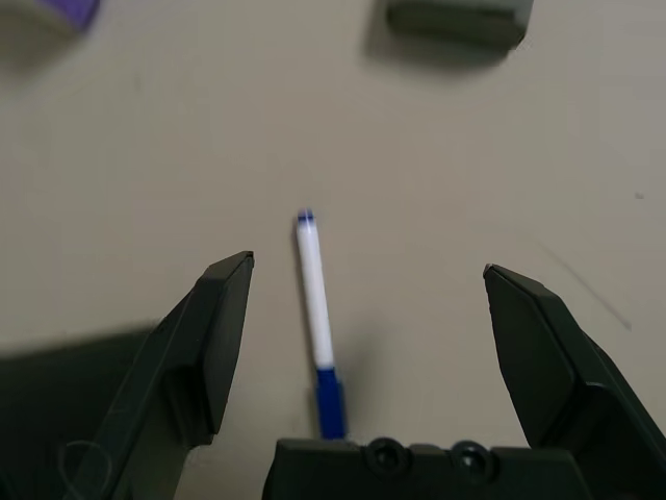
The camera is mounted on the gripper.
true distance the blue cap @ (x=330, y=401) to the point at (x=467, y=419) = 63 mm
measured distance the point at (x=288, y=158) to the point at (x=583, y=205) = 136 mm
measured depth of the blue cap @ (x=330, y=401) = 186 mm
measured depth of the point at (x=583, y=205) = 179 mm
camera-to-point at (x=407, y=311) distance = 190 mm
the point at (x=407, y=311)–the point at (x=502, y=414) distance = 62 mm
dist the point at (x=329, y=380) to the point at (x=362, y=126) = 119 mm
